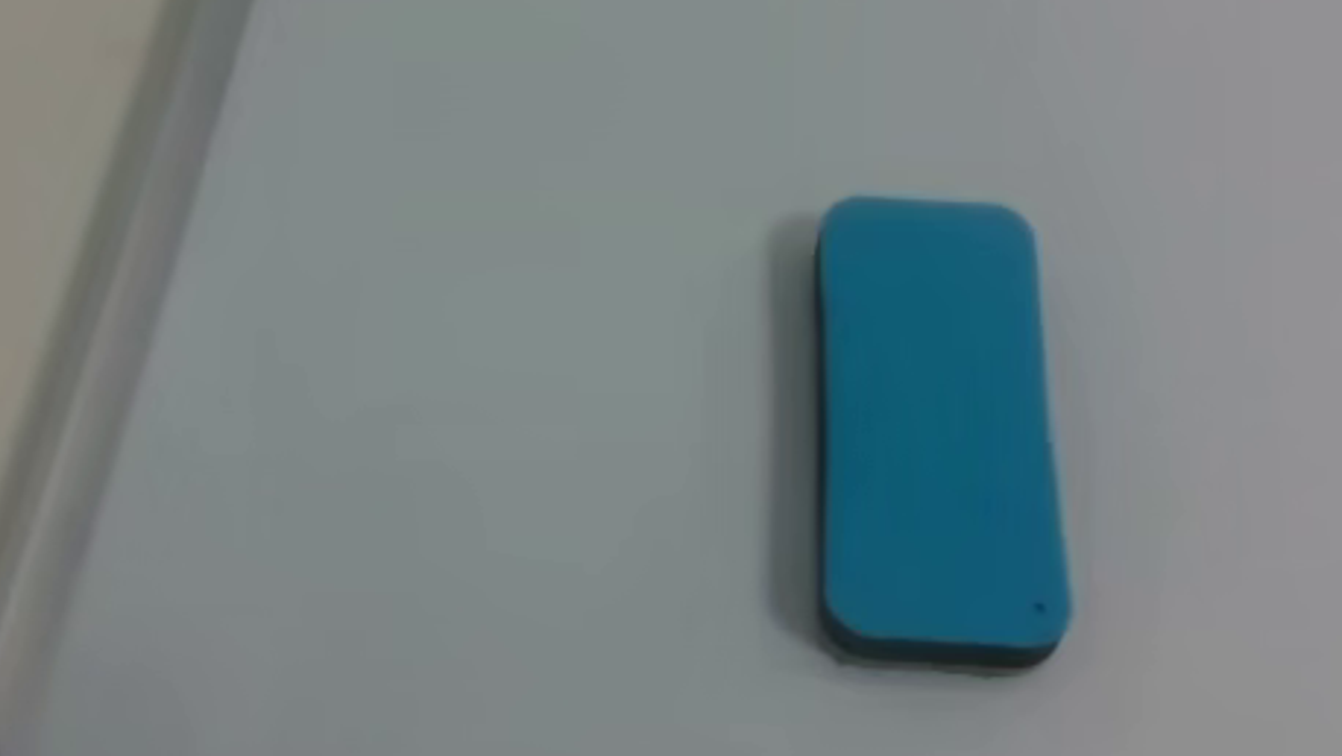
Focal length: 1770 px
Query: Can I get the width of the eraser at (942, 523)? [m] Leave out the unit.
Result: 0.047
